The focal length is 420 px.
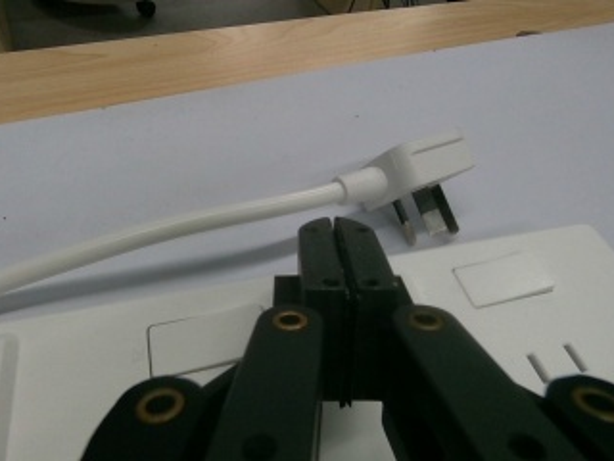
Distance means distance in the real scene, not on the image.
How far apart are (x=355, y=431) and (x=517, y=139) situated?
0.195m

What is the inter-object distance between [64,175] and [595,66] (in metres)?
0.335

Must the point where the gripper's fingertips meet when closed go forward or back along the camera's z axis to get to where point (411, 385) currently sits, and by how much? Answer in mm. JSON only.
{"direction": "back", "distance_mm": 50}

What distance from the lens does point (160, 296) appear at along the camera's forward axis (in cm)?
10.8

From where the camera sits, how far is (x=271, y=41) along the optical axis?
0.957ft

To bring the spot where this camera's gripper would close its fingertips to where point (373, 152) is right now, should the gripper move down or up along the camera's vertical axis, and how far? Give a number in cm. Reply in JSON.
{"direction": "up", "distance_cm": 4.4}

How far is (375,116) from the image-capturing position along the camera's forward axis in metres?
0.216

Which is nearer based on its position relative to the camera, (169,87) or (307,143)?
(307,143)

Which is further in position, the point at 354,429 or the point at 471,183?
the point at 471,183

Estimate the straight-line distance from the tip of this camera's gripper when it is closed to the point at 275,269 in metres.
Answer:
0.039

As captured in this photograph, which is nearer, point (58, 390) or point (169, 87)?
point (58, 390)

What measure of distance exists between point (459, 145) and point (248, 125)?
9.5cm

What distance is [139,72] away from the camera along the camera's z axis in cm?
24.6

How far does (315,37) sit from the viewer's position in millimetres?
304

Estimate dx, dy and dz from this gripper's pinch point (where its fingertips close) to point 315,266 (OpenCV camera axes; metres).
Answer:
(-0.003, 0.000, -0.027)

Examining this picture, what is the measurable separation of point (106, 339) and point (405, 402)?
71 mm

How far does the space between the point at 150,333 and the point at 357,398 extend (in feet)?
0.173

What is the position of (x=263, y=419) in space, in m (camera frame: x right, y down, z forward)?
(-0.005, 0.023, 0.050)

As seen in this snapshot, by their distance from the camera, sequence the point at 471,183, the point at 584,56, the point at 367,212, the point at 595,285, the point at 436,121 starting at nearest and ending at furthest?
the point at 595,285
the point at 367,212
the point at 471,183
the point at 436,121
the point at 584,56

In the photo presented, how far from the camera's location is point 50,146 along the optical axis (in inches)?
6.60

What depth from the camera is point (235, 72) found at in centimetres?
26.0

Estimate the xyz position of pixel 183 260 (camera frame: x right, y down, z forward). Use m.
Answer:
(-0.044, 0.010, 0.145)

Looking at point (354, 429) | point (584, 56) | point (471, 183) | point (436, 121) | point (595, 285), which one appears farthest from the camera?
point (584, 56)

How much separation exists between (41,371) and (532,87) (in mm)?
287

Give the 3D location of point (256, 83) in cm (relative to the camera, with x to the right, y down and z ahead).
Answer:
(-2.7, -7.7, 21.8)

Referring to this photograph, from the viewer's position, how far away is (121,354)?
96mm

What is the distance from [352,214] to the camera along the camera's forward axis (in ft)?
0.562
